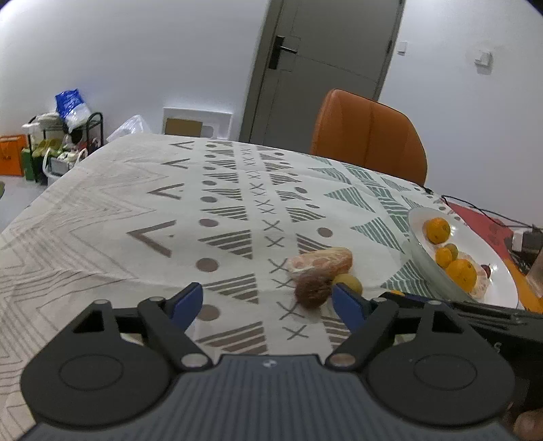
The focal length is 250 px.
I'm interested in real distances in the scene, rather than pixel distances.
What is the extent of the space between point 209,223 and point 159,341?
0.174m

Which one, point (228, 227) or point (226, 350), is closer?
point (226, 350)

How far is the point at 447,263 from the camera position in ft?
0.839

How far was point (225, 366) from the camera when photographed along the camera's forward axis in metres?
0.056

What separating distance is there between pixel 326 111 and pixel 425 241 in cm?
47.9

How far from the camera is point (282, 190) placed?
0.331 meters

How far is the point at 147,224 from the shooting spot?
215 millimetres

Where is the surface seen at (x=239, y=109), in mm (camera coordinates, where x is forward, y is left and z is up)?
(1481, 187, 743)

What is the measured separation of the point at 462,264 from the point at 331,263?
0.551 feet

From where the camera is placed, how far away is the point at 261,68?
4.378 feet

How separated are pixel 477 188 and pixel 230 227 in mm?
1056

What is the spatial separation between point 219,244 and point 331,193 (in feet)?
0.666

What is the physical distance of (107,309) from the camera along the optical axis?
0.257ft

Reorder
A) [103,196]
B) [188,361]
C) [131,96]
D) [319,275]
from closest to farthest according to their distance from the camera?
1. [188,361]
2. [319,275]
3. [103,196]
4. [131,96]

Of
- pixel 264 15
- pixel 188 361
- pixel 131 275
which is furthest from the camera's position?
pixel 264 15

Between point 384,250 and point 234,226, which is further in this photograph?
point 384,250

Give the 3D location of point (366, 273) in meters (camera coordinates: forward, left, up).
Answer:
(0.230, -0.094, -0.046)

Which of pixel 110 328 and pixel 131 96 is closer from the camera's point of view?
pixel 110 328

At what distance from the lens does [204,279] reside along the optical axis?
188 millimetres

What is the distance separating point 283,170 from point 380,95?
156.3 cm

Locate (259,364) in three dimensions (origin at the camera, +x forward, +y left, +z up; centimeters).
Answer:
(5.8, 0.3, -3.5)

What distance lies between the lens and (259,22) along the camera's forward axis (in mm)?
1152

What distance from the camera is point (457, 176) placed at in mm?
888
